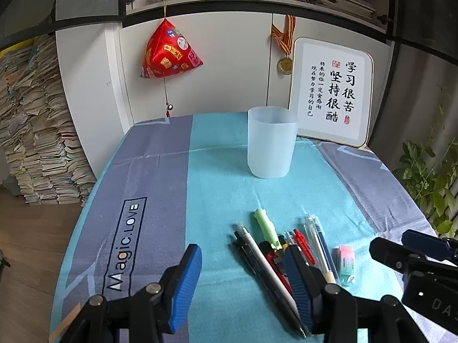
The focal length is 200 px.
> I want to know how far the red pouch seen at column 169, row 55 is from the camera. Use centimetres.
Depth: 42.1 cm.
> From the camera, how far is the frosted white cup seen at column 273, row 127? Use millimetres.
Somewhere near 250 mm.
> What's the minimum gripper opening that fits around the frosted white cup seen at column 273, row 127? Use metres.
I'd say 0.067 m.
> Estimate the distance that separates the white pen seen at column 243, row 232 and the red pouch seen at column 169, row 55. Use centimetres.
Around 50.5 cm.
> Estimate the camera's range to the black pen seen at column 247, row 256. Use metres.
Estimated at 0.213 m.
